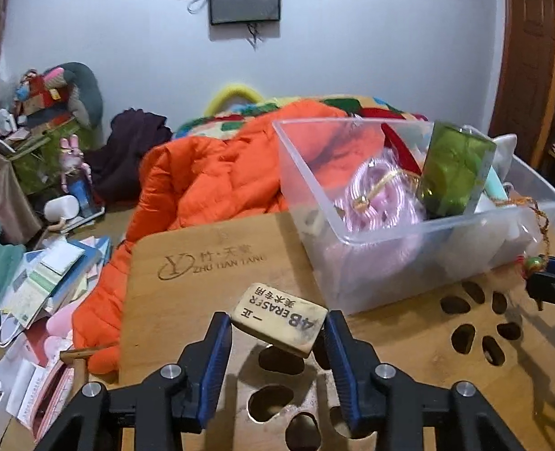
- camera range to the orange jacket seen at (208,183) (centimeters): 33.4
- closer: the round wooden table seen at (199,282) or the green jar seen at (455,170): green jar
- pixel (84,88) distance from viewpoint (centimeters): 120.8
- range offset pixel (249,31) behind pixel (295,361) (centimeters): 120.8
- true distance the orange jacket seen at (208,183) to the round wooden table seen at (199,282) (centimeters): 17.3
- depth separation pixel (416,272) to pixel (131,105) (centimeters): 130.8
